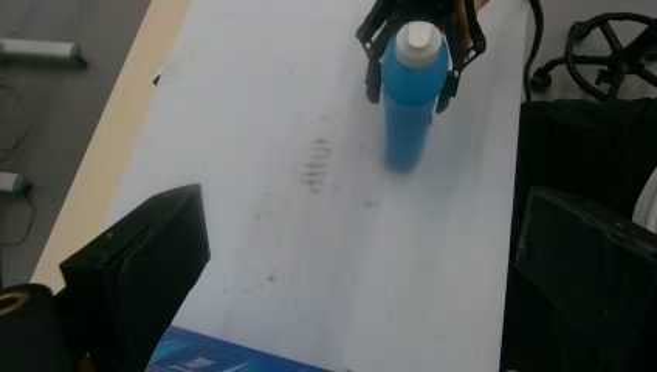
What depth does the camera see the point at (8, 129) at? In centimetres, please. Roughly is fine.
around 138 cm

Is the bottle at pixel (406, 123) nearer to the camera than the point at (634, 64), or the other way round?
the bottle at pixel (406, 123)

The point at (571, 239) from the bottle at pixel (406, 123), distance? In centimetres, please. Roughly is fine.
around 23 cm

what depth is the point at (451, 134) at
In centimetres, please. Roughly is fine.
around 42 cm

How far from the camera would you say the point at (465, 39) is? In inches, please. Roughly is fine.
around 12 in

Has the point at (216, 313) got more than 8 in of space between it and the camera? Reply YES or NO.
YES

